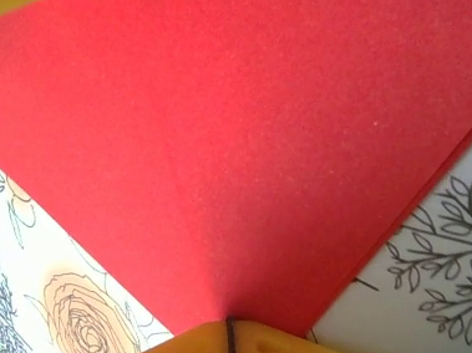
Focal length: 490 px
What two moves in the plane at right angles to the fingers would put the TCP in line with the red paper at (231, 111)? Round it.
Left 0 centimeters, up 5 centimeters.

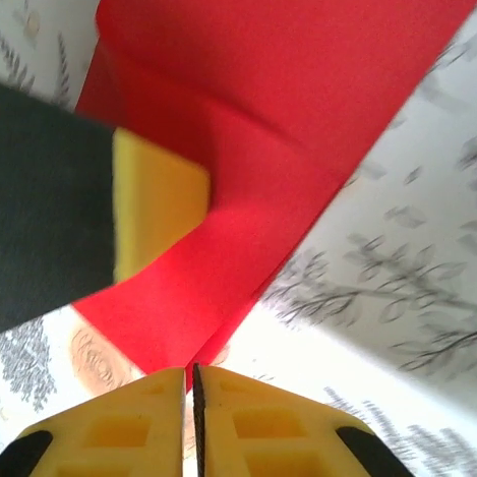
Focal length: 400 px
What two moves in the plane at right angles to the fingers would put the TCP in line with the creased red paper sheet at (273, 85)? Round it.
Right 2 centimeters, up 6 centimeters.

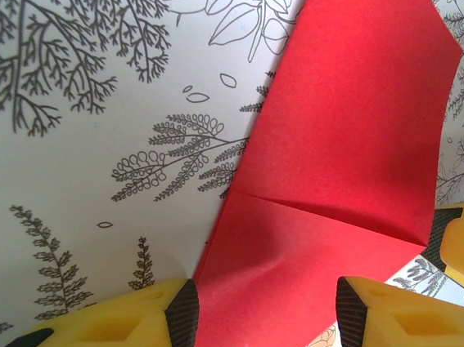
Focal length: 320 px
What two moves in the plane at right angles to the fingers would put the TCP in line with the creased red paper sheet at (328, 202)? Round it.
Right 2 centimeters, up 1 centimeter.

